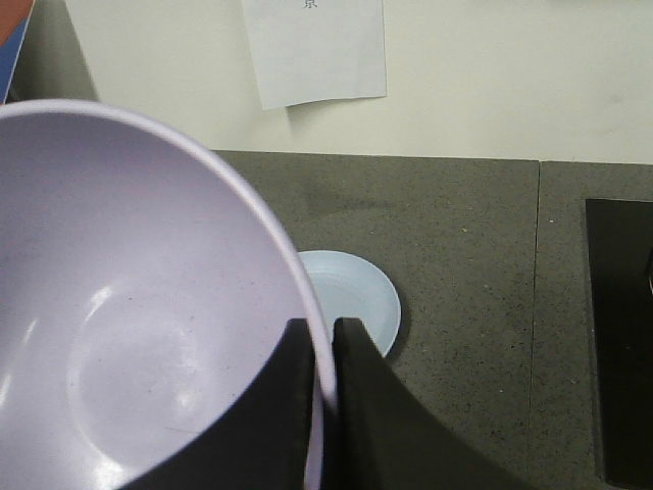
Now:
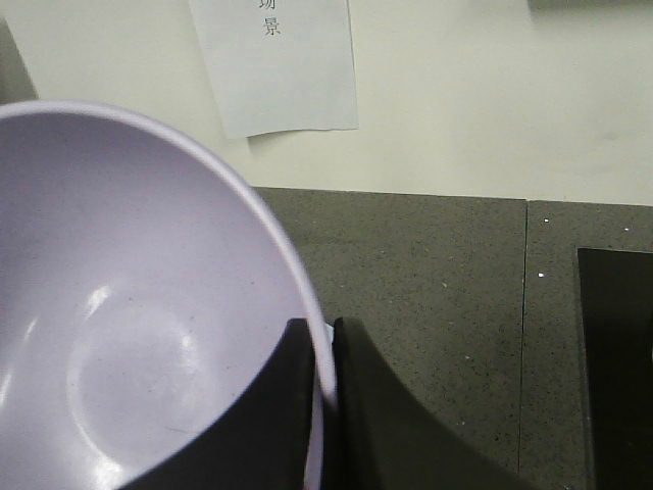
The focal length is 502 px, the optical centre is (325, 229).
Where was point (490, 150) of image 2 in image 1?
[506, 114]
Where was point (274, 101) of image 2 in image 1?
[310, 71]
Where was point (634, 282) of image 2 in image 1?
[634, 225]
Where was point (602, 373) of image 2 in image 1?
[604, 295]
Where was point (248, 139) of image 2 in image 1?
[285, 108]
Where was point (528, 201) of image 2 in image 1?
[540, 162]
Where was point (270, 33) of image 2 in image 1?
[308, 6]
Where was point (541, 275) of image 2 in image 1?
[551, 221]
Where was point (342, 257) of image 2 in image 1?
[371, 210]
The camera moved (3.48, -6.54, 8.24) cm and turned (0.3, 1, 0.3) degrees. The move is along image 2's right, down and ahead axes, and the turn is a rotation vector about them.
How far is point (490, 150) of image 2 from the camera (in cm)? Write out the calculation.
Match in image 1: (506, 114)
Lens distortion: small
With the camera's turn undone = (506, 114) rotated by (-0.3, -1, -0.3) degrees = (495, 117)
Shift in y = 117 - 150 = -33 px
Pixels from centre = 117 - 229 = -112 px
Depth = (focal length × move down - pixels from centre × move ahead) / shift = (502 × (-6.54) - (-112) × 8.24) / (-33) = (-3283.08 - (-922.88)) / (-33) = -2360.2 / (-33) = 71.5 cm
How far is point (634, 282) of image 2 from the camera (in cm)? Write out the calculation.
Match in image 1: (634, 225)
Lens distortion: small
With the camera's turn undone = (634, 225) rotated by (-0.3, -1, -0.3) degrees = (622, 226)
Shift in y = 226 - 282 = -56 px
Pixels from centre = 226 - 229 = -3 px
Depth = (focal length × move down - pixels from centre × move ahead) / shift = (502 × (-6.54) - (-3) × 8.24) / (-56) = (-3283.08 - (-24.72)) / (-56) = -3258.36 / (-56) = 58.2 cm
